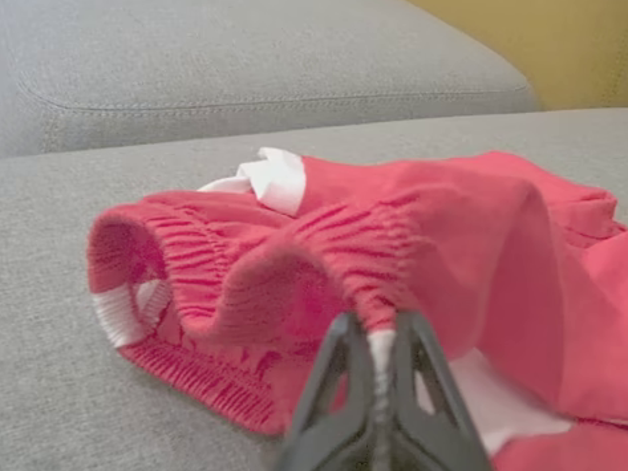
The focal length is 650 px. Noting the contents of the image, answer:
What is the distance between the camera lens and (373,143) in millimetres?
421

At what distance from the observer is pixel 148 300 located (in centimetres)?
21.5

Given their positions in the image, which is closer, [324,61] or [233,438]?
[233,438]

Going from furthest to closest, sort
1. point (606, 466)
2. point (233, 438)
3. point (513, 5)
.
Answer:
point (513, 5) → point (233, 438) → point (606, 466)

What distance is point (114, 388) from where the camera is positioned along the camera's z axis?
213 millimetres

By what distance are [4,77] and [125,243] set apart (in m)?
0.481

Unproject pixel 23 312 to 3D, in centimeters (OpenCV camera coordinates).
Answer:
(-10.3, 2.8, 24.1)

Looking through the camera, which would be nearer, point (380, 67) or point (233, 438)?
point (233, 438)

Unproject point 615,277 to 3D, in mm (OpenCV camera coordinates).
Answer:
(117, 16, 241)

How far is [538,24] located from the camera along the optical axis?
0.787 meters

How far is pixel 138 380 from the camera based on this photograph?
0.215m

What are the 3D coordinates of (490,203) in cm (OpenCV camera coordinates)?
(3.5, -0.6, 12.6)

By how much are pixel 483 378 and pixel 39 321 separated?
160 mm

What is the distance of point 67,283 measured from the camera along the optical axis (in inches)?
10.19

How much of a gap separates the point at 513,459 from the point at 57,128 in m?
0.491

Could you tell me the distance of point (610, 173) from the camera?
0.424 metres

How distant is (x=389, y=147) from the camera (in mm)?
415

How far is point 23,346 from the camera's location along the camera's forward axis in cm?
22.5

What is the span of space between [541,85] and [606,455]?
27.70 inches

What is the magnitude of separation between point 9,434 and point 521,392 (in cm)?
14.7

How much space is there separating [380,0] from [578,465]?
0.803m

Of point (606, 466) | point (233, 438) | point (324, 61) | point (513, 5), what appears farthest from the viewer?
point (513, 5)
